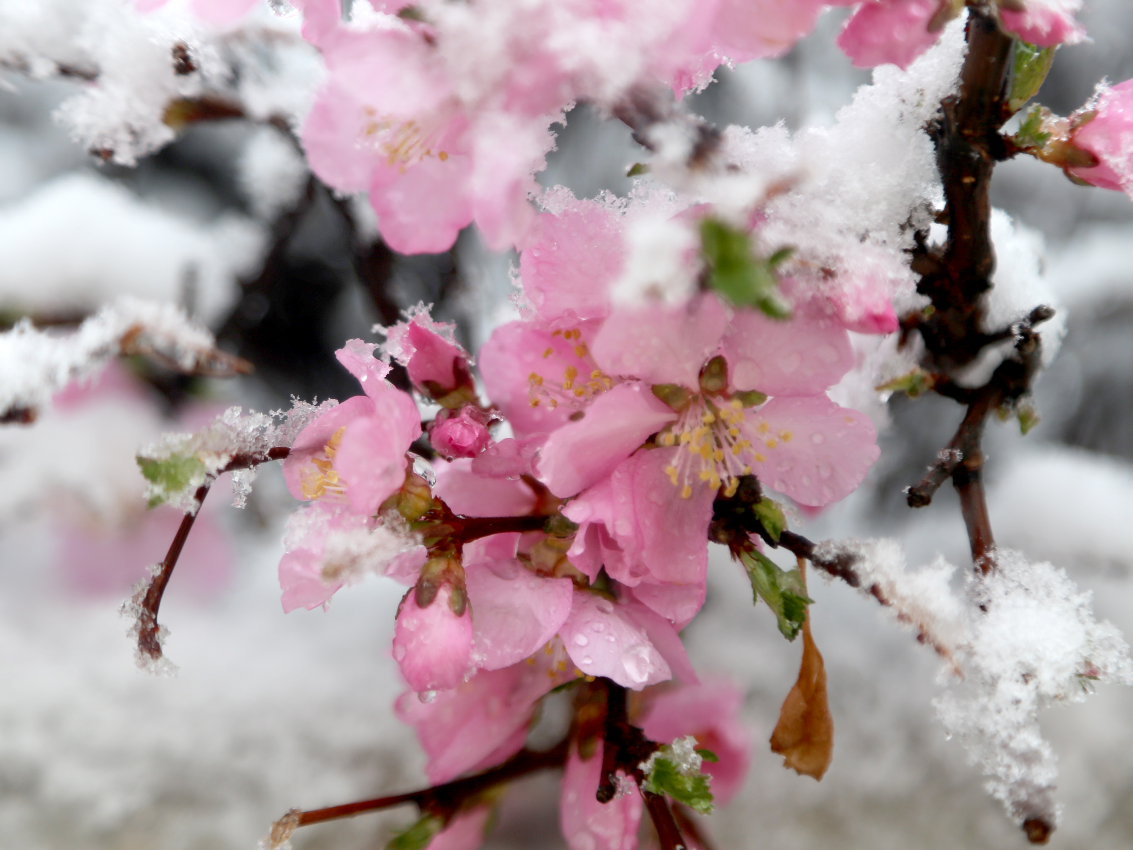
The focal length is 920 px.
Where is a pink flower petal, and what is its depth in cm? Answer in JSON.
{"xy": [600, 439], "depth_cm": 7.7}
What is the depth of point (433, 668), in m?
0.075
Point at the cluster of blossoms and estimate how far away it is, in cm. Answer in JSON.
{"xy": [565, 502], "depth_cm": 8.5}
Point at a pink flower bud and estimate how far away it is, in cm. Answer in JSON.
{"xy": [1130, 138], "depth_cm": 7.6}
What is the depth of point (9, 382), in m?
0.097
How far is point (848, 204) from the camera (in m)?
0.077
